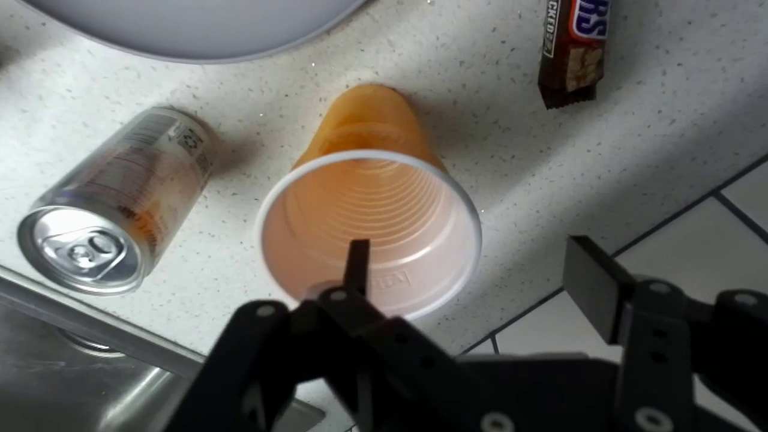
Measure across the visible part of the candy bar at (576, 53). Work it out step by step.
True span ~ 3.2 cm
Edges: (542, 50), (604, 57)
Span in the image = sqrt((604 - 542)**2 + (57 - 50)**2) = 62 px
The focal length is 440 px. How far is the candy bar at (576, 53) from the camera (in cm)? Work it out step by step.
Depth = focal length * true span / span in the image = 440 * 3.2 / 62 = 22.7 cm
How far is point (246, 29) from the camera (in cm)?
23.2
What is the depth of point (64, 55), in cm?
24.7
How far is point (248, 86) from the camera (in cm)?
26.0
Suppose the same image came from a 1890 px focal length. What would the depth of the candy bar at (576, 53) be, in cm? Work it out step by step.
Depth = focal length * true span / span in the image = 1890 * 3.2 / 62 = 97.5 cm
